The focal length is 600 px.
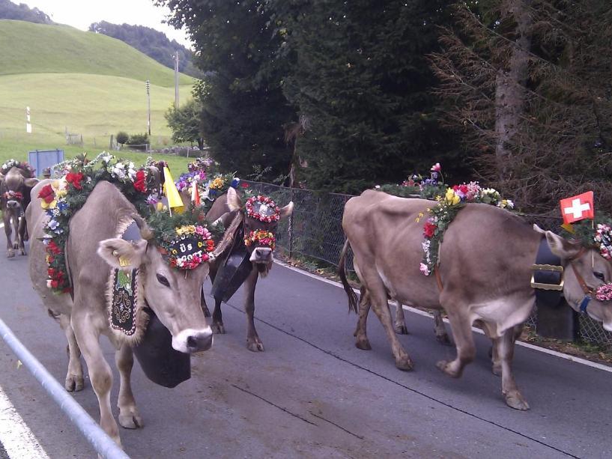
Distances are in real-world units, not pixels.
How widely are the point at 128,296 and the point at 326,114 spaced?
310 inches

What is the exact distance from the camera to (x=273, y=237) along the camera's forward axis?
23.1 feet

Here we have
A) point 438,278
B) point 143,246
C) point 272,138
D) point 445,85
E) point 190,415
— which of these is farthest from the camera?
point 272,138

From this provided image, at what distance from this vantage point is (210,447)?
4.61 meters

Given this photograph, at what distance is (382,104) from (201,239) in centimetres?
780

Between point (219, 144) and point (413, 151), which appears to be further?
point (219, 144)

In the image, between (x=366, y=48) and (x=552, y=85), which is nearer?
(x=552, y=85)

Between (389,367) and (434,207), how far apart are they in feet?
5.95

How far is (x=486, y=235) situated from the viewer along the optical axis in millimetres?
5917

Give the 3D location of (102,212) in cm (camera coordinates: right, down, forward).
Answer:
(-169, -14, 490)

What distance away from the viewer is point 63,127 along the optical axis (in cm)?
6190

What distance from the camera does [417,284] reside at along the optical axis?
6.46 meters

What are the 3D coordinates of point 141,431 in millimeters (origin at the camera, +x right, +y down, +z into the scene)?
(-1337, 1649, 4817)

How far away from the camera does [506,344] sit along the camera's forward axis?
18.9 ft

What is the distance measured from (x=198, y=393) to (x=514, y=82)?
21.9ft

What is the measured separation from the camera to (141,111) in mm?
75468

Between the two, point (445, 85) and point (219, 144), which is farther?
point (219, 144)

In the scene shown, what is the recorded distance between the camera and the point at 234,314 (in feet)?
28.4

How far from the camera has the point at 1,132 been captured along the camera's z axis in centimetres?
5005

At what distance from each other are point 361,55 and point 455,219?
597 centimetres

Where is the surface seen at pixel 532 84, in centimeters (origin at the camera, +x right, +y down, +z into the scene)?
(386, -248, 1041)

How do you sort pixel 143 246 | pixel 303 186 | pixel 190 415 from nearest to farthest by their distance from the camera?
1. pixel 143 246
2. pixel 190 415
3. pixel 303 186

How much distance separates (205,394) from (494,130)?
21.5 feet
